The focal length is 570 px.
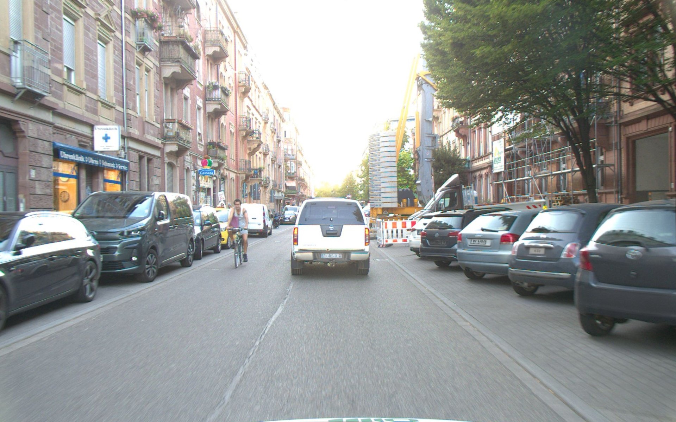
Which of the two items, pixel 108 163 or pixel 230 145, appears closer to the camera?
pixel 108 163

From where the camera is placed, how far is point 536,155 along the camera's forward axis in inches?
1327

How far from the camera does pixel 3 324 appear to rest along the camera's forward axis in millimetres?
6612

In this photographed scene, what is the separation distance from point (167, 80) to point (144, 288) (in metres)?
18.7

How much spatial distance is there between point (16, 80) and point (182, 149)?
14.5 meters

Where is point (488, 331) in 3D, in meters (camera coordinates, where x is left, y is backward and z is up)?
(-1.80, -7.04, -1.46)

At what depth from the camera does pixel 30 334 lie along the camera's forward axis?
6784 millimetres

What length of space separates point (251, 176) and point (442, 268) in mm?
40203

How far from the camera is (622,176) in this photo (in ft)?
78.2

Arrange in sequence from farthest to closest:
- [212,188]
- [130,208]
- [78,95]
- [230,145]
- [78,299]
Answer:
[230,145]
[212,188]
[78,95]
[130,208]
[78,299]

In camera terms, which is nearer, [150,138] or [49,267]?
[49,267]

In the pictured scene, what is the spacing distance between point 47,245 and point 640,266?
7.55m

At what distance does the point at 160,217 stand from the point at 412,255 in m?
9.15

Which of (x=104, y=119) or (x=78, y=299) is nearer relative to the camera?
(x=78, y=299)

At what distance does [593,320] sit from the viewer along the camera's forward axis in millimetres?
6617

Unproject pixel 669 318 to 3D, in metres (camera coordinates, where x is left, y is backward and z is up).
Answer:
(-3.22, -5.62, -1.05)

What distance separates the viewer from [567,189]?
2859cm

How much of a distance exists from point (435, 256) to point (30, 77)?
1124 centimetres

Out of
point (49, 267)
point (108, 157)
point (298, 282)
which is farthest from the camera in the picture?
point (108, 157)

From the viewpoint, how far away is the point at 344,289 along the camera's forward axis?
10.8 m

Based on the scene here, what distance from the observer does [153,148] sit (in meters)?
24.6

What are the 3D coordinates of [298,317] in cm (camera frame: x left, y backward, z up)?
(63, -793, -146)

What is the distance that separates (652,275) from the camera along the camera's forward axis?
5.75 m
